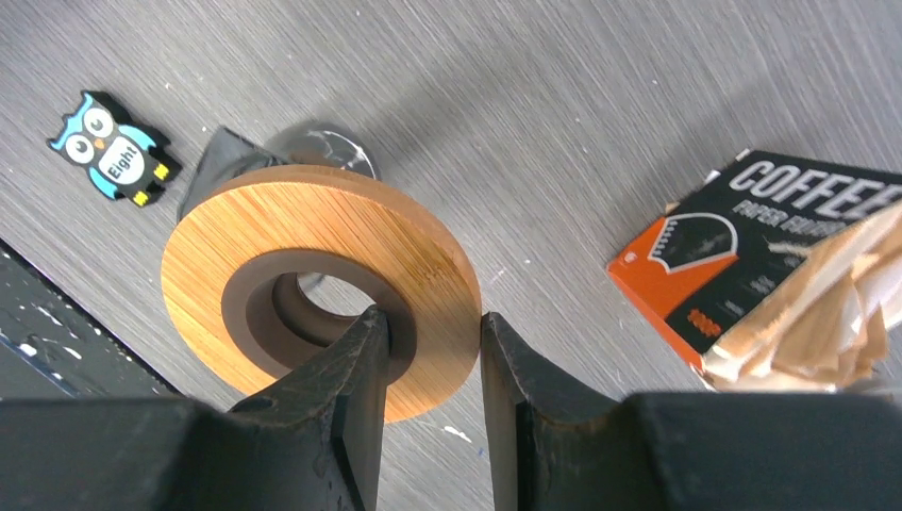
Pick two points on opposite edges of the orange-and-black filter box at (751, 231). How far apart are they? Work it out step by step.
Actual size ≈ 13.6 cm
Edge pixels: (650, 319), (831, 163)
Apparent size = √((831 - 650)² + (319 - 163)²) = 239 px
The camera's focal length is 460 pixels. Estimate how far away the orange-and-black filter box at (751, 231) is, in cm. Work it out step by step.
Depth = focal length · actual size / apparent size = 460 · 13.6 / 239 = 26.2 cm
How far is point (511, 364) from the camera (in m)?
0.10
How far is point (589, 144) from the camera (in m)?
0.33
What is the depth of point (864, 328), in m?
0.22
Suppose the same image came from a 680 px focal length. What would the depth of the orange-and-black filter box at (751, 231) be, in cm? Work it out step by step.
Depth = focal length · actual size / apparent size = 680 · 13.6 / 239 = 38.7 cm
